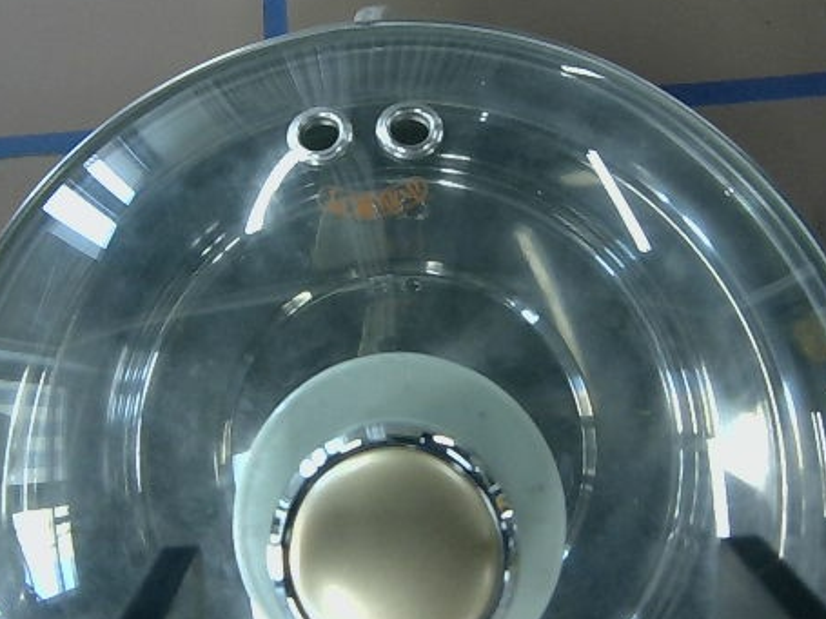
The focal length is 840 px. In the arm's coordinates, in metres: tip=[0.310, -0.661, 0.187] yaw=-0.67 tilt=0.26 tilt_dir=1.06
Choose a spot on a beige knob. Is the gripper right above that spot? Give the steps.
Beige knob: pixel (396, 543)
Where the gripper would land: (454, 558)
Error right in the picture ≈ -0.010 m
Error up in the picture ≈ 0.006 m
Picture right, in the arm's axes = (cos(yaw), sin(yaw)) = (cos(-0.67), sin(-0.67)) = (0.784, -0.621)
Picture up, in the arm's axes = (-sin(yaw), cos(yaw)) = (0.621, 0.784)
Move = error right × picture right + error up × picture up = -0.010 × (0.784, -0.621) + 0.006 × (0.621, 0.784) = (-0.004, 0.011) m
Target = tip + move = (0.310, -0.661) + (-0.004, 0.011) = (0.306, -0.650) m
Length of the move = √((-0.004)² + 0.011²) = 0.012 m
Lined up (within 0.02 m)? 0.012 < 0.02, so yes
